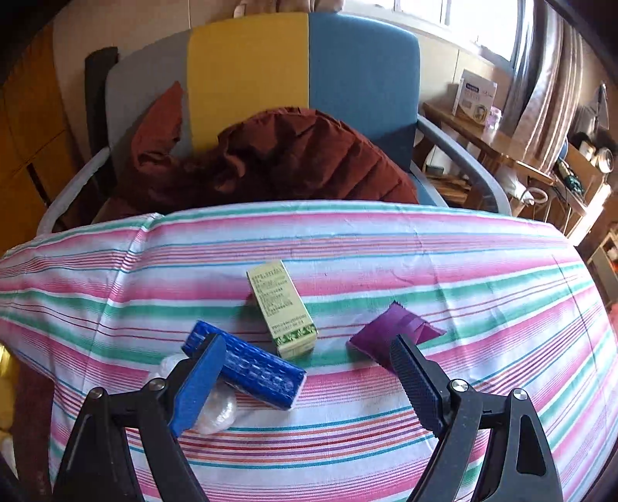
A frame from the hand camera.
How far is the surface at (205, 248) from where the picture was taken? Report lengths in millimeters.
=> 235 mm.
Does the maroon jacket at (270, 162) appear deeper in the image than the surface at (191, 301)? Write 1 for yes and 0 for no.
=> 1
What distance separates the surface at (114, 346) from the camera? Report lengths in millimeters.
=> 161 mm.
